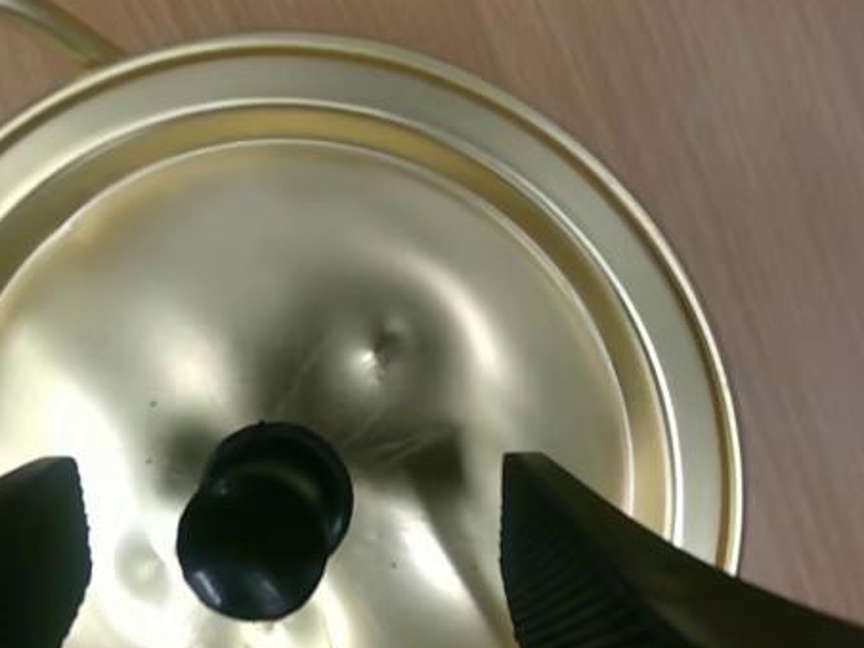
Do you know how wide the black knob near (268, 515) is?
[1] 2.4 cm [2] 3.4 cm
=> 1
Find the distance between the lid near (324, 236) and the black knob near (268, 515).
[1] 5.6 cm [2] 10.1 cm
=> 1
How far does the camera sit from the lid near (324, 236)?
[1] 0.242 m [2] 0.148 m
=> 2
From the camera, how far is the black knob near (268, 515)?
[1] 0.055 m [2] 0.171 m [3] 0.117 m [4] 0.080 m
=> 3
